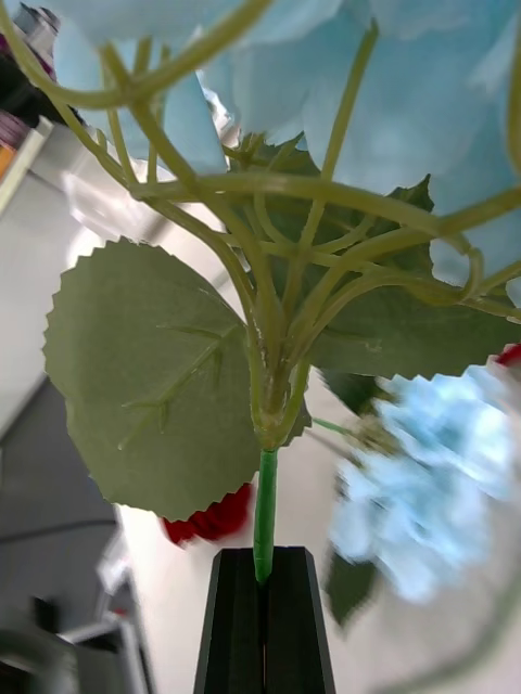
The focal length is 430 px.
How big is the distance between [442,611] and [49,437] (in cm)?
268.8

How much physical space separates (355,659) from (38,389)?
3128mm

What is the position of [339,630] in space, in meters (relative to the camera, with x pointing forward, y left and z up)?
(0.287, -0.057, -0.192)

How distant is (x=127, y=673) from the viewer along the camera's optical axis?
0.60 m

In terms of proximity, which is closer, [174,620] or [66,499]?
[174,620]

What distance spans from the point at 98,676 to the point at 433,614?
21.20 inches

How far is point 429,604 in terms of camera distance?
0.26m

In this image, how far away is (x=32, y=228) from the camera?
2.37 metres

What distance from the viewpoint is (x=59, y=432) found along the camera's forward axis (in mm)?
2489

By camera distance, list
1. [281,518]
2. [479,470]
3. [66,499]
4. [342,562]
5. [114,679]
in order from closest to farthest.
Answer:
[479,470] → [342,562] → [281,518] → [114,679] → [66,499]

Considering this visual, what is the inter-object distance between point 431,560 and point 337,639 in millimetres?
116

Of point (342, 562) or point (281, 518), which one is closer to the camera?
point (342, 562)

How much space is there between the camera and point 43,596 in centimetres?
191.9

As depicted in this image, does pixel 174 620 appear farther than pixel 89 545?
No

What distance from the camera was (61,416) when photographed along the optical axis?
8.352 feet

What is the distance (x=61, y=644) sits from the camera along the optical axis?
0.55 metres

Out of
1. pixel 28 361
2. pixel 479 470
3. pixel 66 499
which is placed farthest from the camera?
pixel 28 361

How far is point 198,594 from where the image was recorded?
0.38 m

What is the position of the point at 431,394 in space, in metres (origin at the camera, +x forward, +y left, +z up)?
(0.217, -0.090, -0.023)

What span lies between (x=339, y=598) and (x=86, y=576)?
6.161 feet

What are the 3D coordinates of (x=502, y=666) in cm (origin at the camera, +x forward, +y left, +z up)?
(22.6, -13.2, -17.0)

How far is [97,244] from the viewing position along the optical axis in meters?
0.94

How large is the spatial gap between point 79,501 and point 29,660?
1.64 m
